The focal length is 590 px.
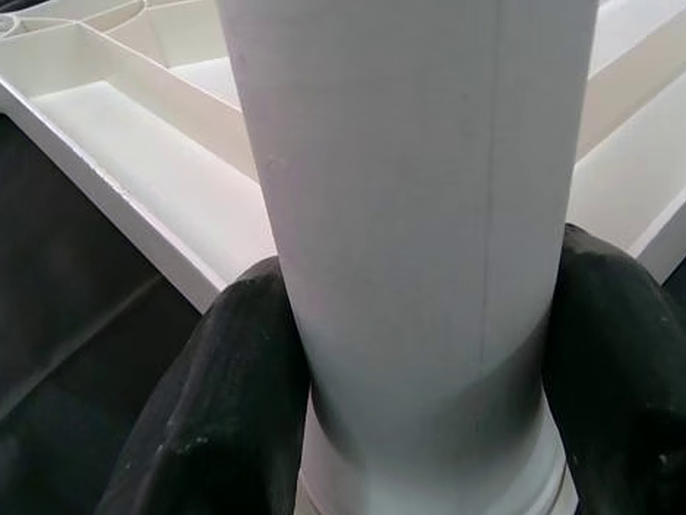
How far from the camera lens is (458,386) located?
0.072m

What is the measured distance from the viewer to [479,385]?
0.237 ft

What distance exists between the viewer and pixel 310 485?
3.70 inches

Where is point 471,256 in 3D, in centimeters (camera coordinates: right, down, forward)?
(1.4, 0.0, 6.2)

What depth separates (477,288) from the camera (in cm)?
6.4

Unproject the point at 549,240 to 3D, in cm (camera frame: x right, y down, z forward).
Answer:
(2.3, -0.2, 6.6)

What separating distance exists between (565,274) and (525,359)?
0.46 inches

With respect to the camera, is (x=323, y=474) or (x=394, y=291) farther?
(x=323, y=474)

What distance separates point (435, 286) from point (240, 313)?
0.078 ft

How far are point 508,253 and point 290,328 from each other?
28 millimetres

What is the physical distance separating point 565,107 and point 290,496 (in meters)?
0.054

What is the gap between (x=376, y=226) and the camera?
0.200ft

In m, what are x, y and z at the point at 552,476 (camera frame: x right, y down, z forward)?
(0.031, 0.032, 0.089)

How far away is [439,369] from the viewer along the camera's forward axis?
0.070m

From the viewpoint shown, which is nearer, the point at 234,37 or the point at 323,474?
the point at 234,37

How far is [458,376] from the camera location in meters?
0.071

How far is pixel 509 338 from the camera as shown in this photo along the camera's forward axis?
0.070 m

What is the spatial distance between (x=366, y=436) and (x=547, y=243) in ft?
0.115

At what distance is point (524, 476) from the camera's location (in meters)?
0.085

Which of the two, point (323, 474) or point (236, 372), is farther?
point (323, 474)
